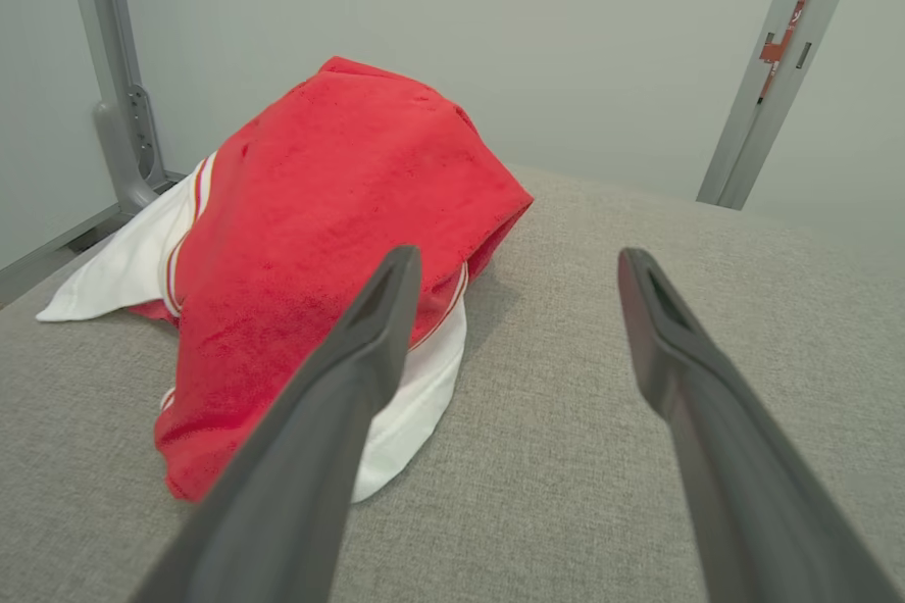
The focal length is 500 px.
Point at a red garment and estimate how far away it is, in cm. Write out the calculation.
Location: (359, 172)
Edge pixels: (178, 354), (471, 123)
Span in the image = √((471 - 178)² + (354 - 123)²) = 373 px
Real span ≈ 16.2 cm
Depth = focal length · real span / span in the image = 500 · 16.2 / 373 = 21.7 cm
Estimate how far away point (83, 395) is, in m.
0.213
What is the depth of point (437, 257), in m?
0.204
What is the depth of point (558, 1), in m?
0.669
